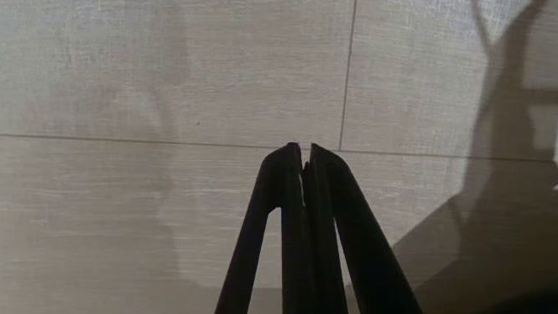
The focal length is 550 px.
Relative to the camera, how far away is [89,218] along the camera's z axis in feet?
1.540

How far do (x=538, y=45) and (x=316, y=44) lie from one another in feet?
0.552

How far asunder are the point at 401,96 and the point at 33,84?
291 millimetres

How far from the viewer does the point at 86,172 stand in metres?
0.454

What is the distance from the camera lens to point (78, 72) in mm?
426

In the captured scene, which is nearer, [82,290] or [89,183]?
[89,183]

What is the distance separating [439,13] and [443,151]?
10.9 centimetres

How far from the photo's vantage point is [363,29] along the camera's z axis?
0.419 m

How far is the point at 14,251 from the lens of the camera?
480mm

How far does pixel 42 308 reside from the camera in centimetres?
50.1

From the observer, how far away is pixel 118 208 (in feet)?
1.528

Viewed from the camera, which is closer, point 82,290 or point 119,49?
point 119,49

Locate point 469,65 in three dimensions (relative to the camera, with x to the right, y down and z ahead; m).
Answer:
(0.146, -0.070, 0.430)

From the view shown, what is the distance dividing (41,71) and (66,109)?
0.115 feet

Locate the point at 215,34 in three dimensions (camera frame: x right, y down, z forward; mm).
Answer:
(-48, -92, 418)

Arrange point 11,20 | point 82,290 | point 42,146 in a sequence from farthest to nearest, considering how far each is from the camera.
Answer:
point 82,290, point 42,146, point 11,20

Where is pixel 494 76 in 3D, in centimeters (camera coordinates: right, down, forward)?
(16.6, -6.2, 43.3)

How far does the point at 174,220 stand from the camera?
47.0cm

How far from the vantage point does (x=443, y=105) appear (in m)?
0.441

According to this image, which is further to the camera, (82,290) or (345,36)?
(82,290)

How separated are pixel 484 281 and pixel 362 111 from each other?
19.9 cm

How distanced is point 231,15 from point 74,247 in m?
0.246

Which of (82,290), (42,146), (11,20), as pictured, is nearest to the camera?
(11,20)
